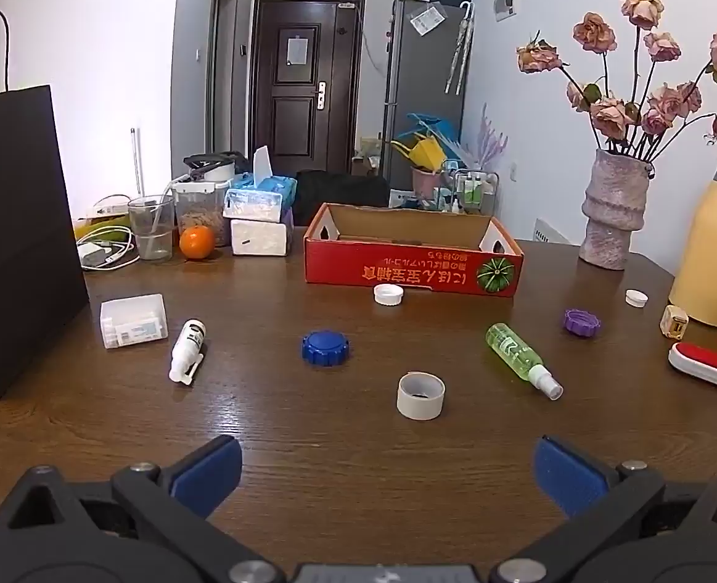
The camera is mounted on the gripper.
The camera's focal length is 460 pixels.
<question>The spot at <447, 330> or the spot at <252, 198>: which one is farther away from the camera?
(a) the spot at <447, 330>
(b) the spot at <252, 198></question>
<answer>b</answer>
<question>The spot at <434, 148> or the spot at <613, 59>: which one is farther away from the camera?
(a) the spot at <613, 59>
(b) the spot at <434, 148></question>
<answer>b</answer>
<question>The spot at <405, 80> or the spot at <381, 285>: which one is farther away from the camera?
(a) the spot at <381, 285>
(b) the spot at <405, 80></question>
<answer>b</answer>
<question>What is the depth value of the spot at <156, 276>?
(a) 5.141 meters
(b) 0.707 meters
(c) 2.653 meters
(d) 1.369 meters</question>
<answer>b</answer>
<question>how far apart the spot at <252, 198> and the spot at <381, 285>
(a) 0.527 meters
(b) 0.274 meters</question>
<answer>b</answer>
